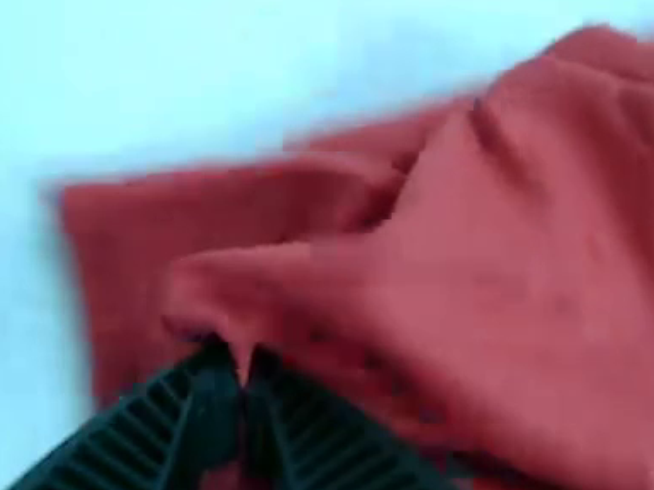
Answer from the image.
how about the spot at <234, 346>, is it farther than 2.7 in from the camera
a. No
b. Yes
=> b
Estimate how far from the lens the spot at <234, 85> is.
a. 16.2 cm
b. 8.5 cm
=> a
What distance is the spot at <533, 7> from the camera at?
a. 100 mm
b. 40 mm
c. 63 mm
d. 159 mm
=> d
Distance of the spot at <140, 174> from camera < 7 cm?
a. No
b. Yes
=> a
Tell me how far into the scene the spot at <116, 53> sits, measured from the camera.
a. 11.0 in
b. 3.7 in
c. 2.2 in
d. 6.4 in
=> d
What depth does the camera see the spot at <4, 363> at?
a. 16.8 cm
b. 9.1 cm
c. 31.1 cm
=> a
